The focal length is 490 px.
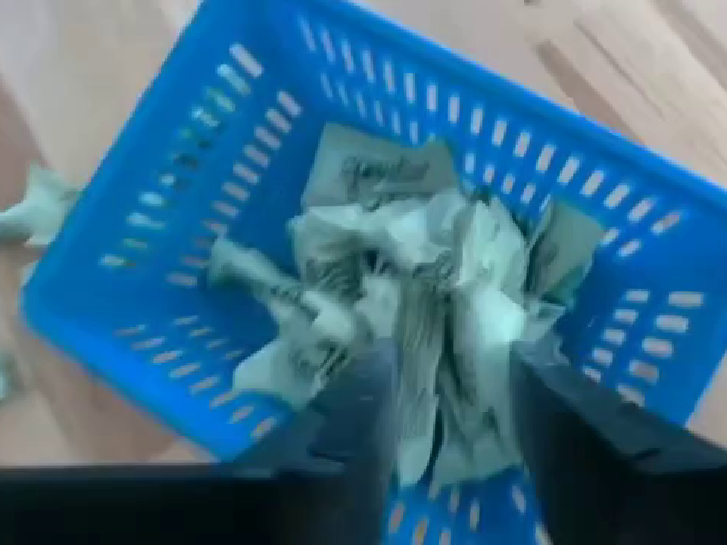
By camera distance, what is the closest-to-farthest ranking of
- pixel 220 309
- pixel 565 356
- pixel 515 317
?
pixel 515 317
pixel 565 356
pixel 220 309

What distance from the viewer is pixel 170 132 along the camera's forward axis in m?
0.146

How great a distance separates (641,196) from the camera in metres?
0.116

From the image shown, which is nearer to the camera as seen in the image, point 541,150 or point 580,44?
point 541,150

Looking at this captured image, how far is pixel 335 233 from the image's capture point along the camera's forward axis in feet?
0.493

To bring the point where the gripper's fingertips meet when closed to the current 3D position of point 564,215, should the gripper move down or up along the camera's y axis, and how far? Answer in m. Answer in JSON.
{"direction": "up", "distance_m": 0.035}

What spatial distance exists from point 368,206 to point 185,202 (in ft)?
0.192

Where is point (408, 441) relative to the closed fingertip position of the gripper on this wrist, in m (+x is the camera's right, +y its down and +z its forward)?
(-0.009, 0.027, 0.024)

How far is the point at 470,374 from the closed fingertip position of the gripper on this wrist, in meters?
0.030

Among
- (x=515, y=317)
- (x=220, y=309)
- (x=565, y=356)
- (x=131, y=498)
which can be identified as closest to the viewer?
(x=131, y=498)

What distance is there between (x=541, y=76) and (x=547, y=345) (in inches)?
3.81

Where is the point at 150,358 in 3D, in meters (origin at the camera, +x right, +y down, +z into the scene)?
(-0.058, 0.023, 0.139)

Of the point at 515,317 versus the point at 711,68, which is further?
the point at 711,68

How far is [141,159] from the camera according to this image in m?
0.144

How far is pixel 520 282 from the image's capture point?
132mm

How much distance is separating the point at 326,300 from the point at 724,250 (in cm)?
10.3

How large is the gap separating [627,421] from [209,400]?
0.105 meters

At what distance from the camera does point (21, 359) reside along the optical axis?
7.94 inches

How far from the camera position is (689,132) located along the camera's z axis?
0.518 feet

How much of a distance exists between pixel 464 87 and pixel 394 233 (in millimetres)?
43

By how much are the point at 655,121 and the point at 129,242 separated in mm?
176

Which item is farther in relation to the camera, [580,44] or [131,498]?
[580,44]

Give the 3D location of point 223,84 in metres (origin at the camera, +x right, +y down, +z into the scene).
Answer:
(-0.041, -0.056, 0.149)

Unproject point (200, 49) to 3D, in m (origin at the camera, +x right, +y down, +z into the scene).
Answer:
(-0.044, -0.061, 0.139)

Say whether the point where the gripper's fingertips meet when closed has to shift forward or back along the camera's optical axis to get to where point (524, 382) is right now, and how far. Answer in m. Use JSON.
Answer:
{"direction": "back", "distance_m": 0.020}

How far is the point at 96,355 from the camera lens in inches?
5.10

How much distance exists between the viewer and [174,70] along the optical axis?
0.138 metres
